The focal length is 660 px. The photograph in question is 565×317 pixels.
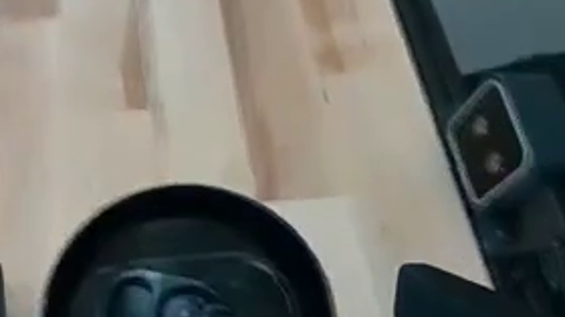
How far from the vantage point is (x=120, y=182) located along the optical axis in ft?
0.984

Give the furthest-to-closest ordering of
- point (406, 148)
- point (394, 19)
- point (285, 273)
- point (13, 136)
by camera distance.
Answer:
1. point (394, 19)
2. point (406, 148)
3. point (13, 136)
4. point (285, 273)

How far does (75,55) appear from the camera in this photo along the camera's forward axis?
0.331m

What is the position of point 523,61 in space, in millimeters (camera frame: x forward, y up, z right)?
(380, 51, 125)

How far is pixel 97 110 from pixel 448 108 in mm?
176

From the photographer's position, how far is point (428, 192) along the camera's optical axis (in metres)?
0.326

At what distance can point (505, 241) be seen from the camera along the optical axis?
1.024 ft

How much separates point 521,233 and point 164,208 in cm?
21.5

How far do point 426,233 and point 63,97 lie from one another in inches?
7.30

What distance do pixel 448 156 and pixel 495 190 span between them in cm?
4.4

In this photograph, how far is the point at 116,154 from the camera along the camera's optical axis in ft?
1.007

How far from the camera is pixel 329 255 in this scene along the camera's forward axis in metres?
0.301

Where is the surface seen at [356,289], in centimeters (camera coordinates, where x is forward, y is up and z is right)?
(29.5, -5.7, 3.1)

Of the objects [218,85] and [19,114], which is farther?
[218,85]

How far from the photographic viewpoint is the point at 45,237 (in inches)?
11.00

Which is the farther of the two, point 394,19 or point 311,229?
point 394,19

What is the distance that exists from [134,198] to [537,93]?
0.216 metres

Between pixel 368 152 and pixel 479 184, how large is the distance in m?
0.052

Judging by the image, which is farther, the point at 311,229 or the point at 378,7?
the point at 378,7

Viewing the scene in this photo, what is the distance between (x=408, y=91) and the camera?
35.4cm

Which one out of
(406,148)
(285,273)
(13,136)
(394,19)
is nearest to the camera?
(285,273)

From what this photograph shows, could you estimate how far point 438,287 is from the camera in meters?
0.101

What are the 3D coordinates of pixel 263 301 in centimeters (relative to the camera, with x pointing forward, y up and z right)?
(12.2, -2.7, -0.4)
